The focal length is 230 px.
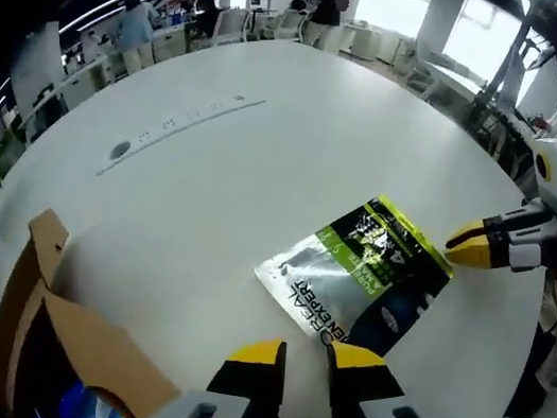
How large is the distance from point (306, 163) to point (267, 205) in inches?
2.95

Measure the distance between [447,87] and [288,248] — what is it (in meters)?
1.99

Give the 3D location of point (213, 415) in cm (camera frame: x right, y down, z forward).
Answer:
(-2.3, 6.0, 4.3)

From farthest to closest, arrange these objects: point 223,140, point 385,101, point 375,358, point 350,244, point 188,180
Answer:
point 385,101
point 223,140
point 188,180
point 350,244
point 375,358

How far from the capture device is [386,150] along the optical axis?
0.29 meters

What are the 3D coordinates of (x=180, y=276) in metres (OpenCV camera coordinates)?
(-0.083, 0.053, 0.169)

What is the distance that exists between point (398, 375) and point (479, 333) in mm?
113

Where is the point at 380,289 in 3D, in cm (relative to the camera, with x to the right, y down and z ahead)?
(8.4, 6.5, 16.3)

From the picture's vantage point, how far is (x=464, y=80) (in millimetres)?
1306

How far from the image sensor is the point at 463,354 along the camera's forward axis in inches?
4.76

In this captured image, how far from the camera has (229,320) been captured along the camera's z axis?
150 mm

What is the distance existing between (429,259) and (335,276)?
10.4 cm

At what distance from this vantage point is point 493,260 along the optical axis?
0.12 metres

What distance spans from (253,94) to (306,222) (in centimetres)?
28.3

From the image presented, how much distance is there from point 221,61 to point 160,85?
0.633 ft

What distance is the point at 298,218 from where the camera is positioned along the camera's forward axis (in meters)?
0.21

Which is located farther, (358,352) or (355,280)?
(355,280)

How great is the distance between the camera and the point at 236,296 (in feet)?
0.53

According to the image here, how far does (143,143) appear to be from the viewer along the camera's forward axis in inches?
11.04

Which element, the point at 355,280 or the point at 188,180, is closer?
the point at 355,280

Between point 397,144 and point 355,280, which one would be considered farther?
point 397,144

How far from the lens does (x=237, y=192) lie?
22.4 centimetres

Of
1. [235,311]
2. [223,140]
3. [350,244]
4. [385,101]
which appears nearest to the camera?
[235,311]
